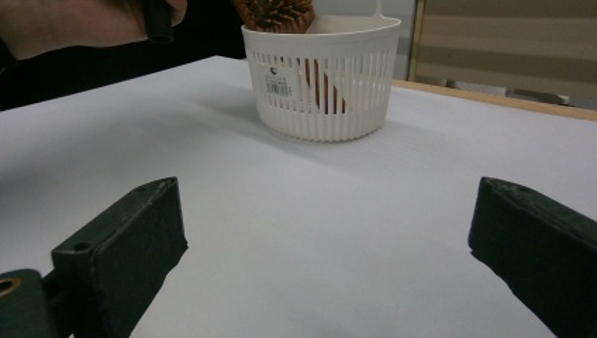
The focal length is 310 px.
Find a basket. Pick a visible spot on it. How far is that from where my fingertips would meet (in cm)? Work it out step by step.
Where the fingertips would meet: at (322, 186), depth ≈ 11.2 cm
Basket: at (321, 71), depth ≈ 26.3 cm
Ahead = object depth − fingertip depth = 26.3 − 11.2 = 15.1 cm
Right of the fingertips ≈ 1.2 cm
Down from the fingertips ≈ -9.0 cm
Total distance = √(ahead² + right² + down²) = √(15.1² + 1.2² + (-9.0)²) = 17.6 cm
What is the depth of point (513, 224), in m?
0.079
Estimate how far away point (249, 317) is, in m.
0.154
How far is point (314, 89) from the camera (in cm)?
27.1
